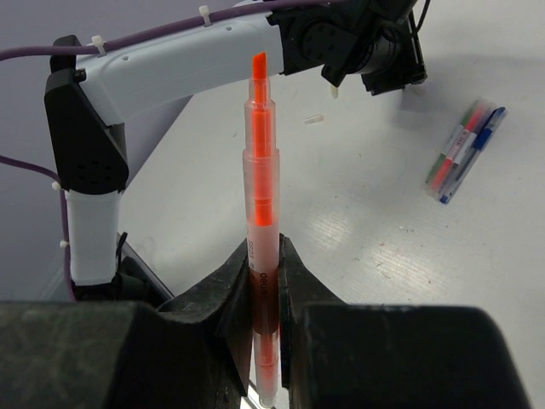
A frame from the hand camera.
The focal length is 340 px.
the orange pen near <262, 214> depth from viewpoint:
3.8 inches
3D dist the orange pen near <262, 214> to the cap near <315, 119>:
20.6 inches
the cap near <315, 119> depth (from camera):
23.3 inches
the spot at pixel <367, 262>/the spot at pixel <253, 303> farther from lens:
the spot at pixel <367, 262>
